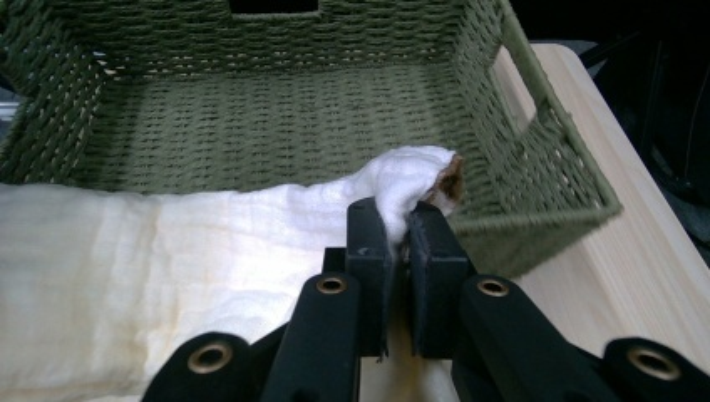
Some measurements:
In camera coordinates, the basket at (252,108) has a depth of 37.5cm.
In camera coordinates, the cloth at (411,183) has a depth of 10.3cm.
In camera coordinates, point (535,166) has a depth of 26.5cm.
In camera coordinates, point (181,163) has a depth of 33.8cm.
